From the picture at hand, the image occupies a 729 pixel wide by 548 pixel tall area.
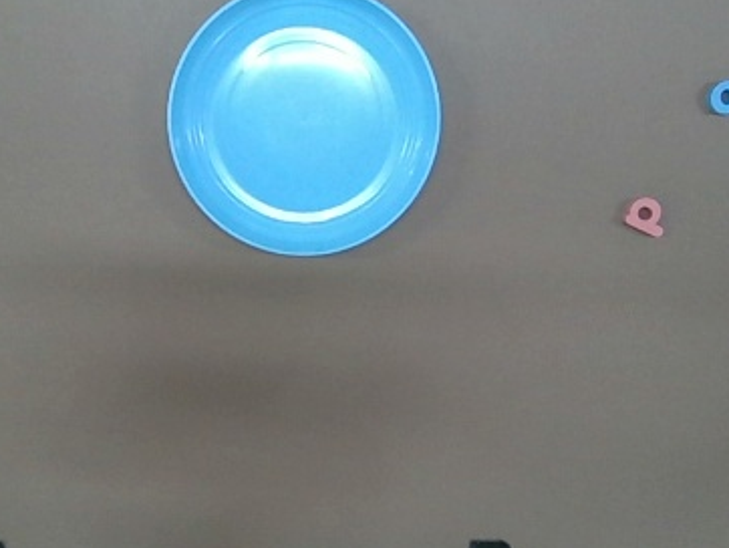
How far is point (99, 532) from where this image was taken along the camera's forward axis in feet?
2.100

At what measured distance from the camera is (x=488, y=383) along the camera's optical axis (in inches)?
25.43

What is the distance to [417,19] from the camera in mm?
577

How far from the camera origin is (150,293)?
1.974 ft

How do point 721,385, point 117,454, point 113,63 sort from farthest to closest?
point 721,385
point 117,454
point 113,63

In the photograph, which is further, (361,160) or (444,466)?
(444,466)

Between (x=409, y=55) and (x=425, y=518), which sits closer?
(x=409, y=55)

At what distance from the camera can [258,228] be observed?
58.4 cm

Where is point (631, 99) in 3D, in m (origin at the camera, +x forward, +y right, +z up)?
(0.608, 0.200, 0.132)

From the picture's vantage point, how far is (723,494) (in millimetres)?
691

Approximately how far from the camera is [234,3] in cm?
53.9

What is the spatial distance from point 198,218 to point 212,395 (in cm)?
14.5

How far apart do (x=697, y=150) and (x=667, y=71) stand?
0.066 metres

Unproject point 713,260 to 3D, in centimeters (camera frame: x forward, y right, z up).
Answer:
(64.4, 27.5, 1.1)

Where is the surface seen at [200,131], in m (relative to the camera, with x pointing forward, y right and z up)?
(0.566, -0.122, 0.105)

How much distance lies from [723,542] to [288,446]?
15.17 inches

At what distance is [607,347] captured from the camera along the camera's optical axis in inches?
25.61

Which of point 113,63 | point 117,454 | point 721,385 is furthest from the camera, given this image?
point 721,385

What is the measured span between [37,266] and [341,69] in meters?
0.279

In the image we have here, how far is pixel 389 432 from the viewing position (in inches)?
25.43

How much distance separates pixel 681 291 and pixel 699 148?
4.46 inches

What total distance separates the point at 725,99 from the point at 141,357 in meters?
0.492

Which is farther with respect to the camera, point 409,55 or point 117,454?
point 117,454
